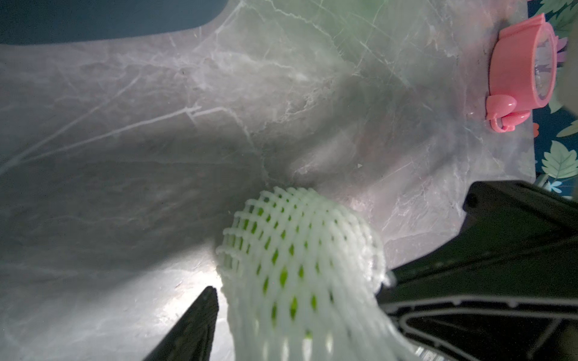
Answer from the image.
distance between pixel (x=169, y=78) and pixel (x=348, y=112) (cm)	14
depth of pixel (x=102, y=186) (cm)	11
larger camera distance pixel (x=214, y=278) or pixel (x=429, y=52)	pixel (x=429, y=52)
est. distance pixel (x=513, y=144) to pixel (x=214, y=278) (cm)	52
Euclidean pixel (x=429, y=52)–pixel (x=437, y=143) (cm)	10
